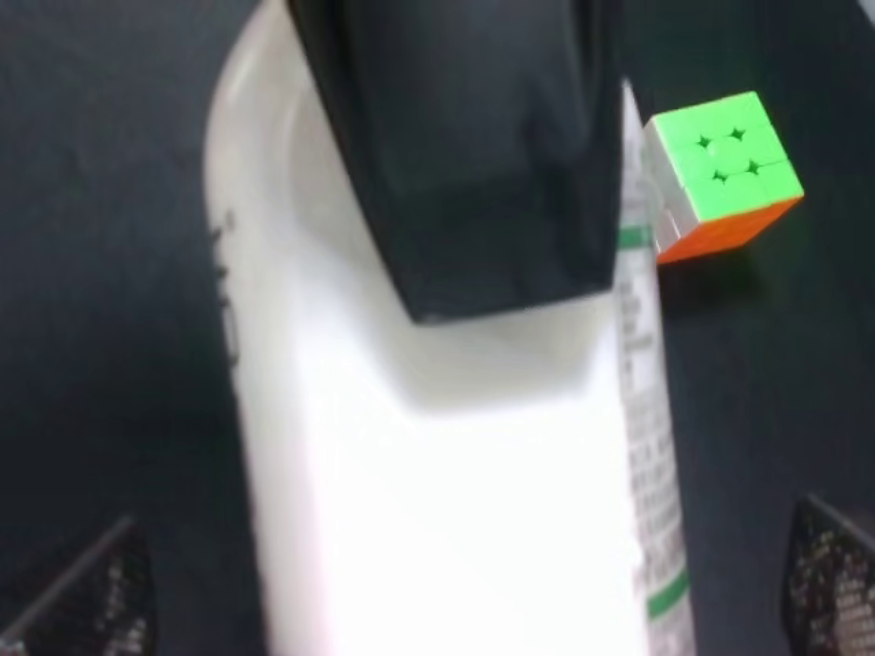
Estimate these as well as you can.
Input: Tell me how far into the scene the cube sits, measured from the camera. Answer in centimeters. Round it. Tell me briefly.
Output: 37 cm or so.
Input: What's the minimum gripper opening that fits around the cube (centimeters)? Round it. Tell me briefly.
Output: About 6 cm.
